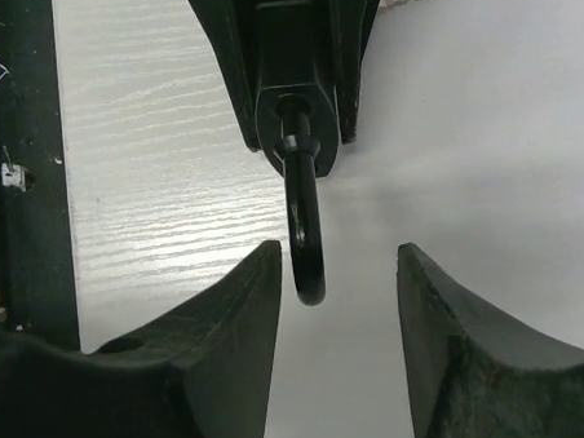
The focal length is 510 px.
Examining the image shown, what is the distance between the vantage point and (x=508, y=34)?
0.659 feet

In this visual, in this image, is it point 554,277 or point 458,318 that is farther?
point 554,277

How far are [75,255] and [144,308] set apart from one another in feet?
0.115

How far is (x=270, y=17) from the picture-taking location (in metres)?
0.153

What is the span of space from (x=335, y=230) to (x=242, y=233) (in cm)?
3.7

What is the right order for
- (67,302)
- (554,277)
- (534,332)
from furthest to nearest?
(67,302), (554,277), (534,332)

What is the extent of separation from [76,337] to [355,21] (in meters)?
0.175

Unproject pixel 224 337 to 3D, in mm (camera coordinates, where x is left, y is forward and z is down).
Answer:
(11, 83, 19)

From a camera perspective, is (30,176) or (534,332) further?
(30,176)

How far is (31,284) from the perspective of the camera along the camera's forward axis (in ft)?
0.753

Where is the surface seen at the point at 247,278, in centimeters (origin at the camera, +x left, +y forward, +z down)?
(1.0, 11.4, 1.3)

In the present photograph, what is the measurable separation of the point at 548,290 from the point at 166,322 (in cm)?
16.3

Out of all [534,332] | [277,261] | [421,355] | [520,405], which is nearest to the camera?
[520,405]

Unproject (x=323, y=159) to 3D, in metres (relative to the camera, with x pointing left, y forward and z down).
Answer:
(-0.011, 0.166, -0.020)

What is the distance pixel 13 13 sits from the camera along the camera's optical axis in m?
0.231

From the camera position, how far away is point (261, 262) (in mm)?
125

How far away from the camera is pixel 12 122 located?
0.232m

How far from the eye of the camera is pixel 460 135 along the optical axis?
201 millimetres

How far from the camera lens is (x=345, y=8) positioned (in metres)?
0.144

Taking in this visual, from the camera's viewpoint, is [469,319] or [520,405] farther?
[469,319]

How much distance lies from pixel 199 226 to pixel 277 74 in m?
0.083

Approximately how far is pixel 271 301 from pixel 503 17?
0.516ft

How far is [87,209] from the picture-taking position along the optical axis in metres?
0.212
